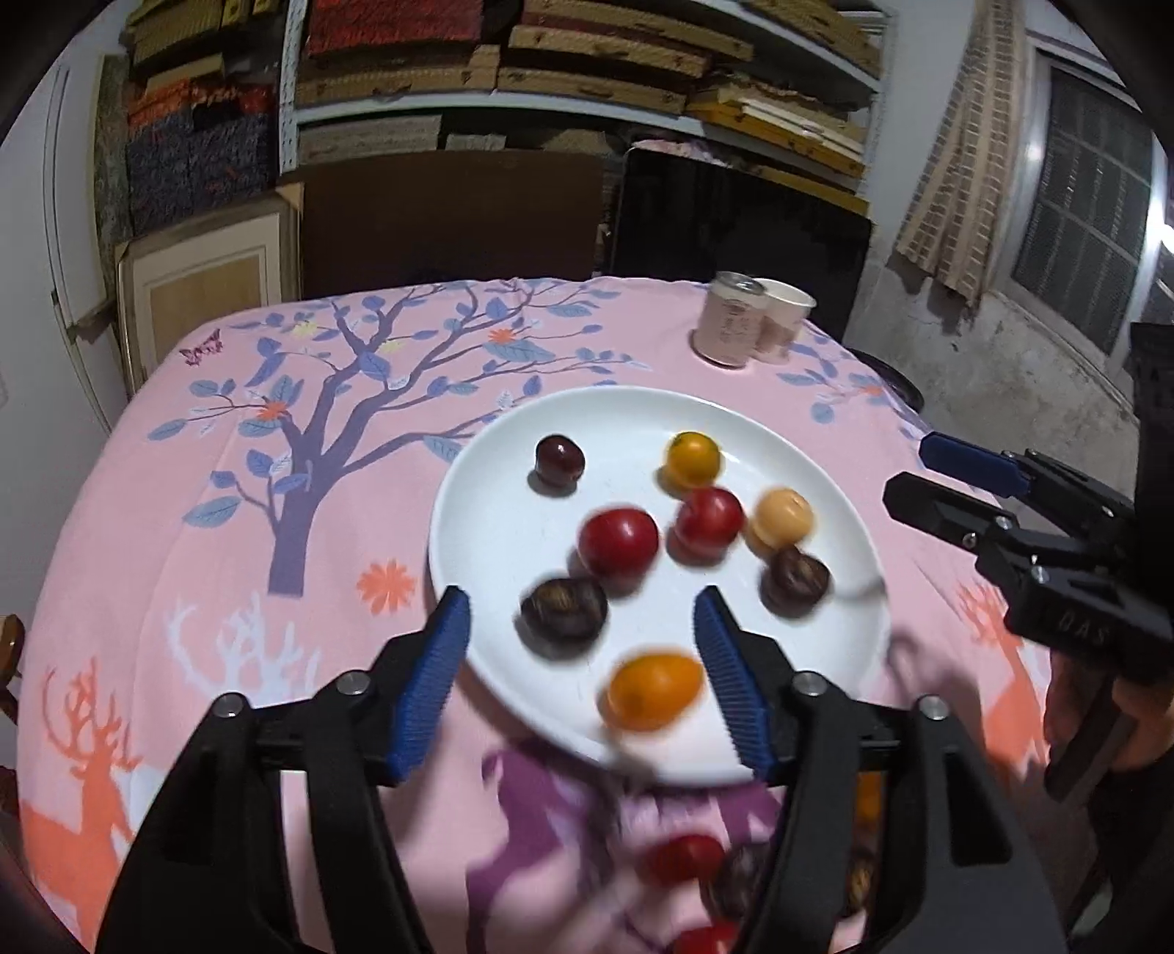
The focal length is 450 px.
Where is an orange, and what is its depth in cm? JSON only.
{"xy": [690, 459], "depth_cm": 26.8}
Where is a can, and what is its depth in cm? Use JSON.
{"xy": [727, 329], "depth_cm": 41.9}
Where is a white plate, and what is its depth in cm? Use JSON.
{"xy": [499, 538], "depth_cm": 23.4}
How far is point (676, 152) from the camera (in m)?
1.043
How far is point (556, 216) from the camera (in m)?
1.090
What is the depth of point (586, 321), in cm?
46.0
